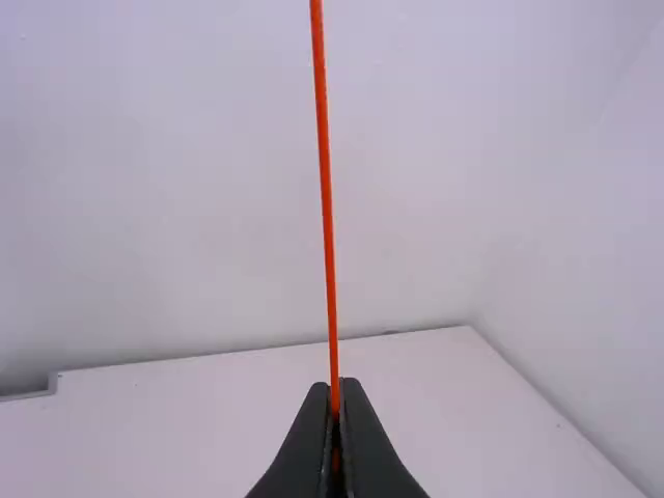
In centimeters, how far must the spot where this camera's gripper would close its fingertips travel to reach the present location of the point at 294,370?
52.0

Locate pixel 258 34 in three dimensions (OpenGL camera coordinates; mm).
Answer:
(-73, 213, -394)

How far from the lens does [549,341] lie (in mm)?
771

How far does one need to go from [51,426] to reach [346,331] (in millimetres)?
436

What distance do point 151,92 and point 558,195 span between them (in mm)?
707

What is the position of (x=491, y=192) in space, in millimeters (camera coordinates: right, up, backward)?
(275, 107, -707)

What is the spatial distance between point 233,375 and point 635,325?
637 mm

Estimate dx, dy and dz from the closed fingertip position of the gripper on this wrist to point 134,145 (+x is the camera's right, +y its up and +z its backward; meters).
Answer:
(-0.192, 0.138, -0.293)

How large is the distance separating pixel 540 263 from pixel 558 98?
0.303 meters

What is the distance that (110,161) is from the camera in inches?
15.14

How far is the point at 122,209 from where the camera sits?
0.413 metres

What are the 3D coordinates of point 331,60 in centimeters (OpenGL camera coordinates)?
(-0.2, 21.1, -44.2)

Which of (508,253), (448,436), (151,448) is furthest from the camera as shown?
(508,253)

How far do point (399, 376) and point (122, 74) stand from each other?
0.562 meters

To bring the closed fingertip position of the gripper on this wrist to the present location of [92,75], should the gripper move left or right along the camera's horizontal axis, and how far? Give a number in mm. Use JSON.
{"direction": "left", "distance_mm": 206}

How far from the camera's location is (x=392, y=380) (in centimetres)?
65.3

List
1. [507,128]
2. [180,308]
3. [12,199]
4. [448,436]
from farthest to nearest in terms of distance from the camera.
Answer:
[507,128]
[448,436]
[180,308]
[12,199]

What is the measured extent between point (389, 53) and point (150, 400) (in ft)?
1.610

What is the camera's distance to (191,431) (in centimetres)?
45.5

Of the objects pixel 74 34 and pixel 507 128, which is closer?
pixel 74 34

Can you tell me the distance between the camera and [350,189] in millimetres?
549

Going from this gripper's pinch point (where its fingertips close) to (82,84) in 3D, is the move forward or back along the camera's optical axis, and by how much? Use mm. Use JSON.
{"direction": "forward", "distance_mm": 248}

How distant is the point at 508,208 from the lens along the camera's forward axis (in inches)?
29.95

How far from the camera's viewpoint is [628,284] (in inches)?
26.23

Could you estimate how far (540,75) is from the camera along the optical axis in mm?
612

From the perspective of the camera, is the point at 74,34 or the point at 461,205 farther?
the point at 461,205

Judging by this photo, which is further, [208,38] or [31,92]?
[208,38]
